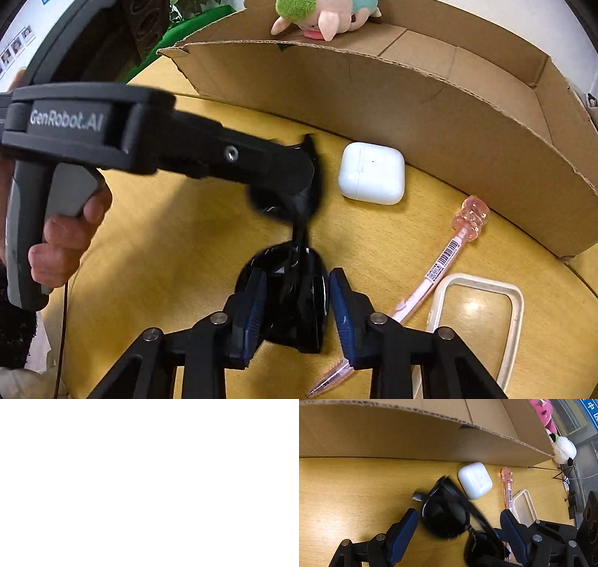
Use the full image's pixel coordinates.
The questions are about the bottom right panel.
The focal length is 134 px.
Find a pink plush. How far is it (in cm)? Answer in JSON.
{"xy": [543, 409], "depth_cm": 43.6}
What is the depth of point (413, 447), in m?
0.11
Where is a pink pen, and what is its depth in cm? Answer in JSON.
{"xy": [507, 489], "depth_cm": 20.7}
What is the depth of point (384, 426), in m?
0.07
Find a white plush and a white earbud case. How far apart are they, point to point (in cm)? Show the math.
White plush: at (564, 451), depth ≈ 43.7 cm
White earbud case: at (475, 480), depth ≈ 15.4 cm
Gap across the image ≈ 44.4 cm
Depth gap = 43.7 - 15.4 = 28.3 cm
Straight-line distance = sqrt(gap across the image^2 + depth gap^2) = sqrt(44.4^2 + 28.3^2) = 52.7 cm
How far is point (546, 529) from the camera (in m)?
0.15
